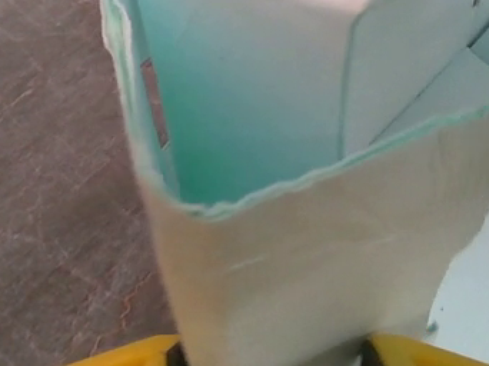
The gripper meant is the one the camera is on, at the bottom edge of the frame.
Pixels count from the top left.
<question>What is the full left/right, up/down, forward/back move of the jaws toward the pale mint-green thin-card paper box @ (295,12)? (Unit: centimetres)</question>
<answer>0.2 to the right, 5.8 up, 0.3 back</answer>
